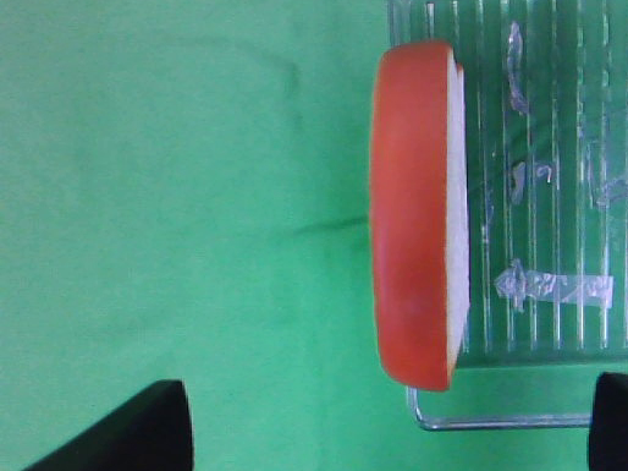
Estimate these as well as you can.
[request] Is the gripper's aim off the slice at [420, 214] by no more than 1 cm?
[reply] nope
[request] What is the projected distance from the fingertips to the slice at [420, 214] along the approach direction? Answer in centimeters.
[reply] 3.9 cm
